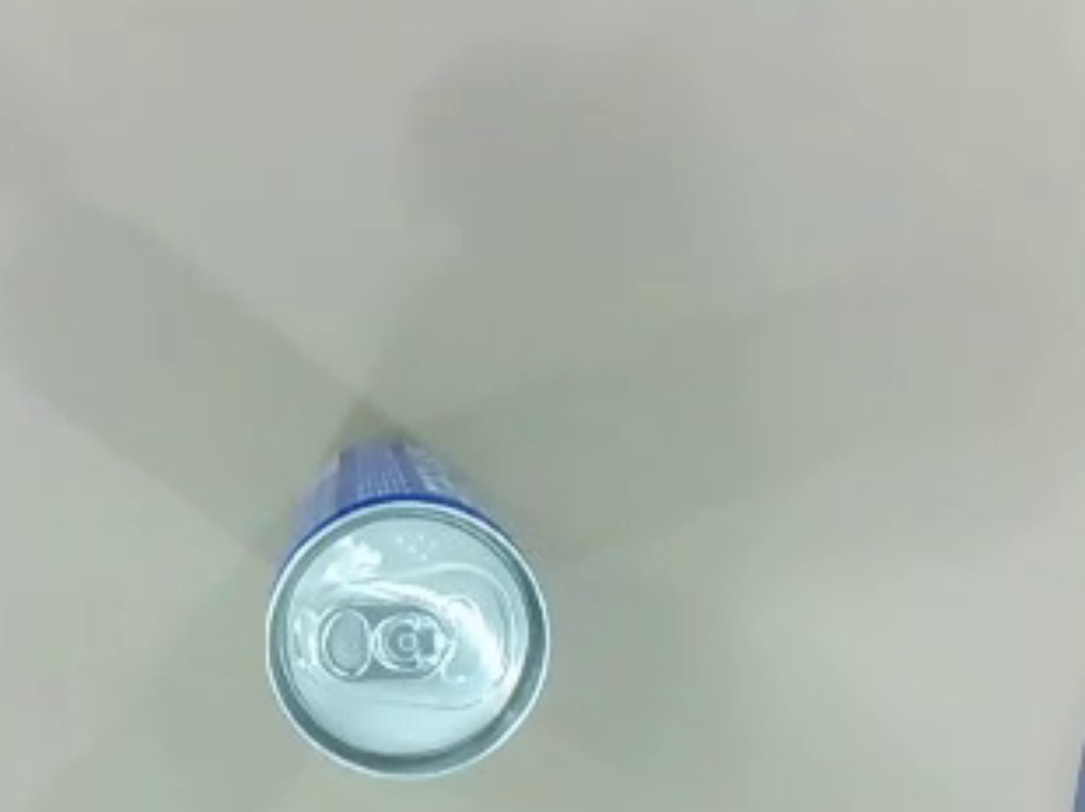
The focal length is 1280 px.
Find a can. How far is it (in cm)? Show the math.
Position in the image: (404, 603)
Edges: (298, 525), (508, 736)
Apparent span = sqrt((508 - 298)^2 + (736 - 525)^2) = 298 px
Actual span: about 5.6 cm
Distance = focal length * actual span / apparent span = 1280 * 5.6 / 298 = 24.1 cm
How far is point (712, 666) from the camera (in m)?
0.383
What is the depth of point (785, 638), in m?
0.384
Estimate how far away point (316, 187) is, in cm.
34.2
